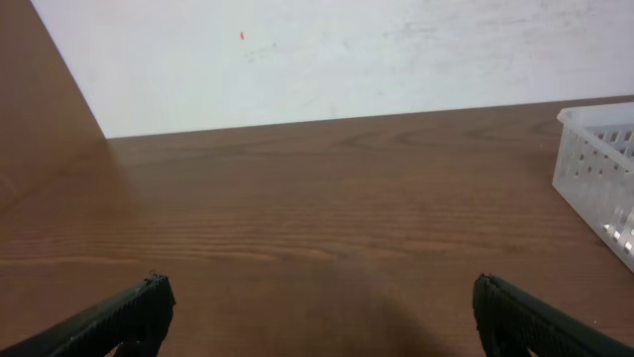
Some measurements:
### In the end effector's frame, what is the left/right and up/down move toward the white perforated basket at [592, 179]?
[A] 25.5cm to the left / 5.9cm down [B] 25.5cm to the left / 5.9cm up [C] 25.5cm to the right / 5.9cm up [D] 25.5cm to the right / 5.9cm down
D

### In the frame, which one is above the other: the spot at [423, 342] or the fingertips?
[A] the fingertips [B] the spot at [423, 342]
A

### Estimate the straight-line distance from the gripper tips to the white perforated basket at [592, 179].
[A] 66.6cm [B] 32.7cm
B

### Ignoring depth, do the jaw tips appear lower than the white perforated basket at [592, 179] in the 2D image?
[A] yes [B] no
A

